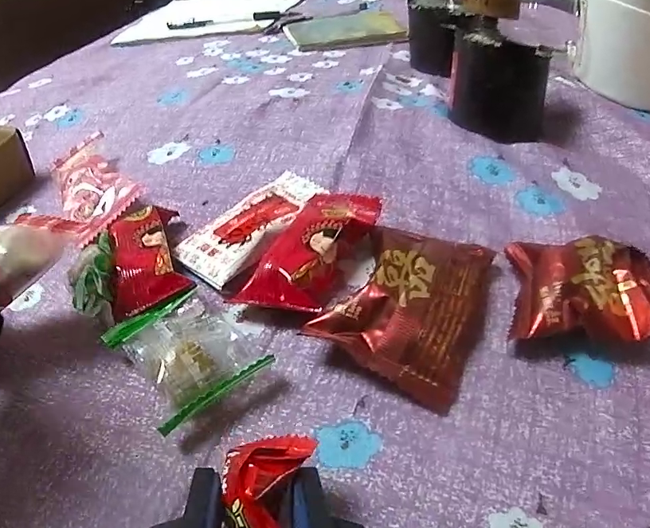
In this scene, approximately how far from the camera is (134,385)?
156 millimetres

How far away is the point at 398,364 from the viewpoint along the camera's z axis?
0.15 meters

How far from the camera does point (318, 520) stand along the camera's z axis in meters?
0.08

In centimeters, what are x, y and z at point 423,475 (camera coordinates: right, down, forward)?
(3.0, 5.9, 12.9)

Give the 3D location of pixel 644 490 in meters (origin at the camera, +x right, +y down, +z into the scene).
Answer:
(0.105, 0.064, 0.119)

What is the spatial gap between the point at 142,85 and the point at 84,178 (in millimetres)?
178

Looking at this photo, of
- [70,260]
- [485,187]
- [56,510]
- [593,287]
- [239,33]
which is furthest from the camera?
[239,33]

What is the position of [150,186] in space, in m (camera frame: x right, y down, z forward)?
(-0.091, -0.043, 0.248)

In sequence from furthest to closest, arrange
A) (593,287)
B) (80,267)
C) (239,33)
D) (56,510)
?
(239,33) → (80,267) → (593,287) → (56,510)

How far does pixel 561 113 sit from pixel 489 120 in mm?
70

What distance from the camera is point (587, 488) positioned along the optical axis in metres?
0.12

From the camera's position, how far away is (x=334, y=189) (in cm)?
23.2

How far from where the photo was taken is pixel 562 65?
376 mm

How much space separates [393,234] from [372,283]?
3.2 cm

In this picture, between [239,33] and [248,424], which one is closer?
[248,424]

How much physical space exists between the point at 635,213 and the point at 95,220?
0.881 feet

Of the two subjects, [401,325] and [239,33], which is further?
[239,33]

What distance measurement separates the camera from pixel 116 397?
0.15m

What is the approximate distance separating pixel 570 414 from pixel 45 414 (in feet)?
0.59

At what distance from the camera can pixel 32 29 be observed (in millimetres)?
1159

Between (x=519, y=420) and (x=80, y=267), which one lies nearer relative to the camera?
(x=519, y=420)

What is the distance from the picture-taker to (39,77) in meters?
0.44

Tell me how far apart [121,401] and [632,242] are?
0.758 ft
